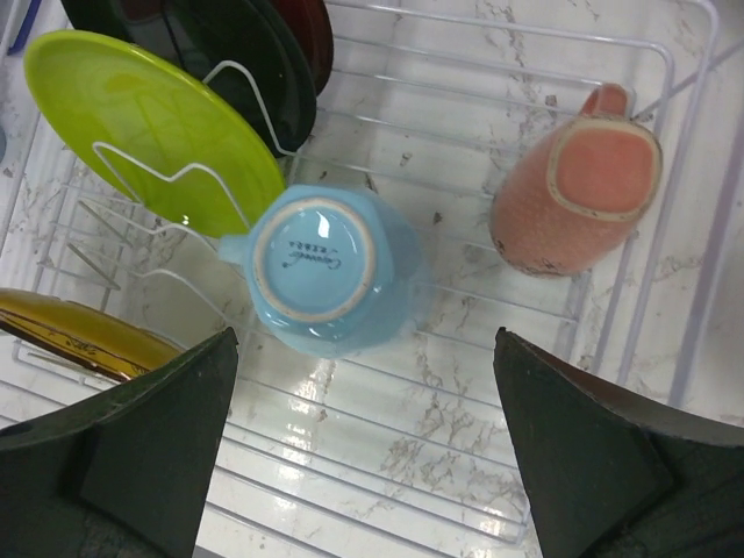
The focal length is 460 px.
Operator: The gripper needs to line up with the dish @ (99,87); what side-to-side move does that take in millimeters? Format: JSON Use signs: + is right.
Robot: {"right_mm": -133}
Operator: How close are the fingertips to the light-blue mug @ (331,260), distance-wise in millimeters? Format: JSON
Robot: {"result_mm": 37}
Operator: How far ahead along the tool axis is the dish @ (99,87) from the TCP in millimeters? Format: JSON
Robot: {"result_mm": 140}
